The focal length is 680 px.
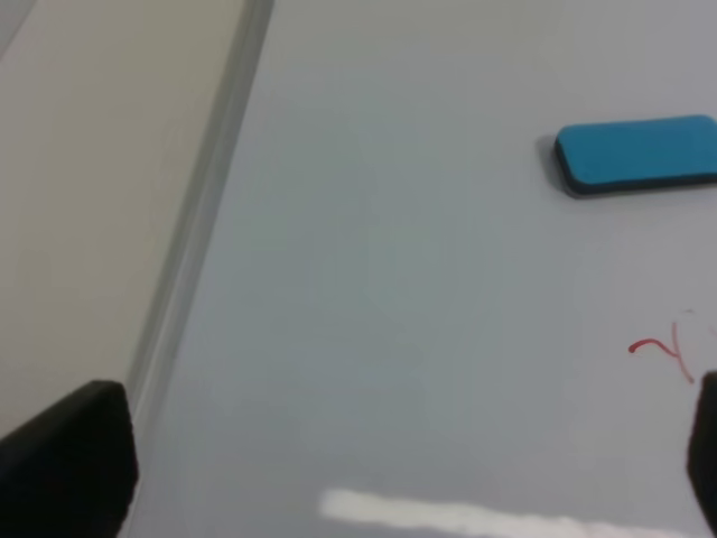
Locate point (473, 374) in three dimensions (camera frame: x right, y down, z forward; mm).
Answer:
(68, 64, 398)

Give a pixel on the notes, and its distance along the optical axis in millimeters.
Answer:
(668, 351), 413 millimeters

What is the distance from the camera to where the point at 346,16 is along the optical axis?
58.2 centimetres

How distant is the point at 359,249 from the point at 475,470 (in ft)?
0.527

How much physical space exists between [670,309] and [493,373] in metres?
0.127

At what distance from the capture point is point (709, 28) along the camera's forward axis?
57.2cm

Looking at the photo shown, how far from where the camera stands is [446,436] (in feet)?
1.227

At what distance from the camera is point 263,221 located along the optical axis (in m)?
0.464

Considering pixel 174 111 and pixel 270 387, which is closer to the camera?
pixel 270 387

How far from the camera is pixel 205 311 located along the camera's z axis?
1.380 feet

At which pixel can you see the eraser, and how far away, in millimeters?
(638, 154), 476 millimeters

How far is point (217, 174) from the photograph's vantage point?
49.2cm

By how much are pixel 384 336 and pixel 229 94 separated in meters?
0.250

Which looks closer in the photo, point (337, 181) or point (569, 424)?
point (569, 424)

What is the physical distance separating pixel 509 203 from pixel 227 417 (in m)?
0.238

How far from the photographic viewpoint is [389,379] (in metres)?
0.395

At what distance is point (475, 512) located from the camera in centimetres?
34.8

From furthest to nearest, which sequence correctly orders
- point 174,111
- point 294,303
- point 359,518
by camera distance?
point 174,111 → point 294,303 → point 359,518

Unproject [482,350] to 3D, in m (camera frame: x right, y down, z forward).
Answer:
(0.075, 0.051, 0.409)
